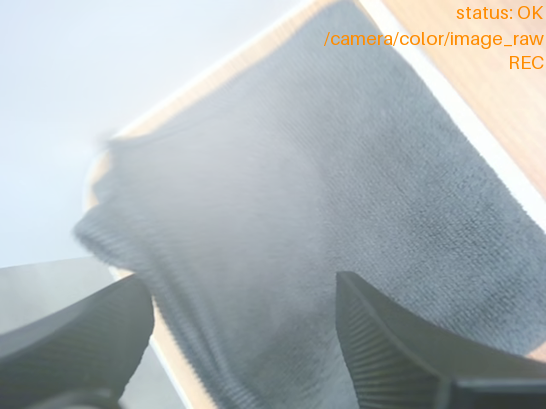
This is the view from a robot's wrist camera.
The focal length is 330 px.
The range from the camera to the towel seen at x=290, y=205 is 21.5 cm.
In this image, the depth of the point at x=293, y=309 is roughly 21.0 cm.
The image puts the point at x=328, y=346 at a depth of 20.5 cm.
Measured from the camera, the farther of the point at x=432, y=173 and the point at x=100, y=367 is the point at x=432, y=173.
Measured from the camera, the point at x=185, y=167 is 23.0 cm away.
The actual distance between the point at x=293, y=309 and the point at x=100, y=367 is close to 13.3 cm.
